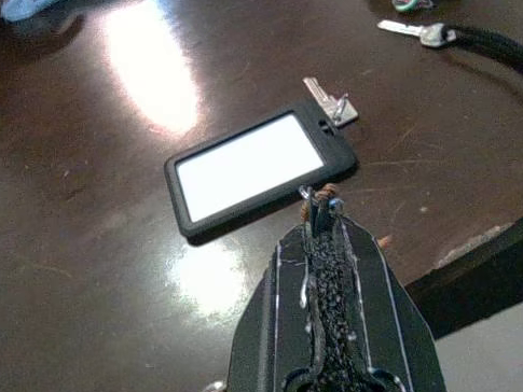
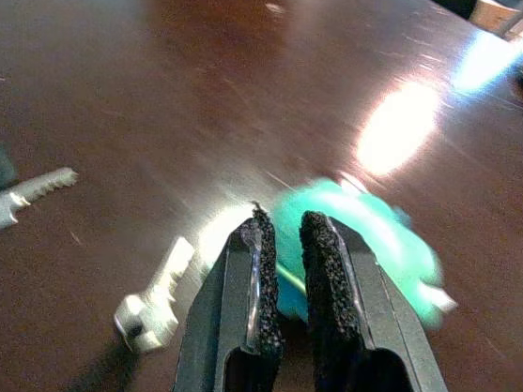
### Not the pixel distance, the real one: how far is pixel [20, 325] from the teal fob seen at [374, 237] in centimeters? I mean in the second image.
~13.2 cm

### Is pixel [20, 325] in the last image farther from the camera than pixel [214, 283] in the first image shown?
no

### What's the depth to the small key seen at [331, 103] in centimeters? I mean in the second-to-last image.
~26.3 cm

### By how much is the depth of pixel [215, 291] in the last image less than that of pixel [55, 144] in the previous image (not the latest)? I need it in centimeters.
23.2 cm

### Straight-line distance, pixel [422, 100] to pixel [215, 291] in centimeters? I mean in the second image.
~27.9 cm

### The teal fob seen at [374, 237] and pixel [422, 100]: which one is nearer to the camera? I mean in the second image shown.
the teal fob seen at [374, 237]

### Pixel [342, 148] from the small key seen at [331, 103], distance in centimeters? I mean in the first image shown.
~4.2 cm

